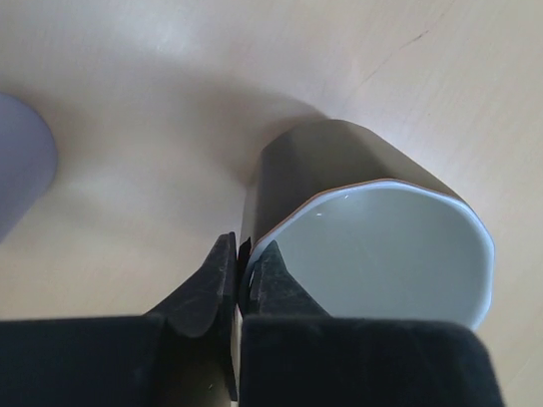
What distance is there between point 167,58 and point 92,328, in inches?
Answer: 7.3 inches or so.
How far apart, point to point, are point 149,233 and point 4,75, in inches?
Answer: Around 4.2 inches.
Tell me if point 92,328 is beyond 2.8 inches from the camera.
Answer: nope
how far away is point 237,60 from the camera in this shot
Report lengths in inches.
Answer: It's about 7.9 inches away.
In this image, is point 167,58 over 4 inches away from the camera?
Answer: yep
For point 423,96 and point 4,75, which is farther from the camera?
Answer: Point 423,96, by depth.
